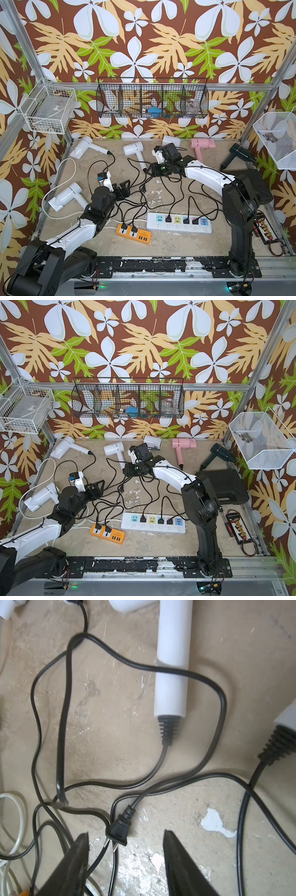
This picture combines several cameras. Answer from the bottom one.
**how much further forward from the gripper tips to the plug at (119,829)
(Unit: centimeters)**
7 cm

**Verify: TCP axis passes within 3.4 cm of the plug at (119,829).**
No

